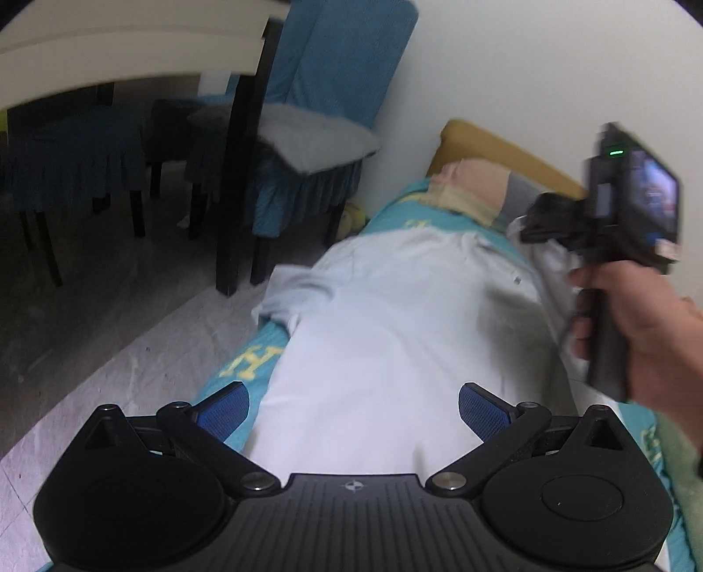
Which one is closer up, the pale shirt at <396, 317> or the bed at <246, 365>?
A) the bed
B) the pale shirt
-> A
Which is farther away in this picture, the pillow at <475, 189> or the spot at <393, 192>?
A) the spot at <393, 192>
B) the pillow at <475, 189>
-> A
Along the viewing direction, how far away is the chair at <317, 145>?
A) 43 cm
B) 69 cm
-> B
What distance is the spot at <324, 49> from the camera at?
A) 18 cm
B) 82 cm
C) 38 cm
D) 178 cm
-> B
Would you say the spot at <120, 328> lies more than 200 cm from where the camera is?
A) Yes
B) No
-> B
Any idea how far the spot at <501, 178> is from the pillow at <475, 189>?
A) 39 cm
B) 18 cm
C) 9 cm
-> C
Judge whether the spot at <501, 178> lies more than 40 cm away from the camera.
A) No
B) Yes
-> B
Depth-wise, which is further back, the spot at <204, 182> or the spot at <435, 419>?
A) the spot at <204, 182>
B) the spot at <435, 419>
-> A
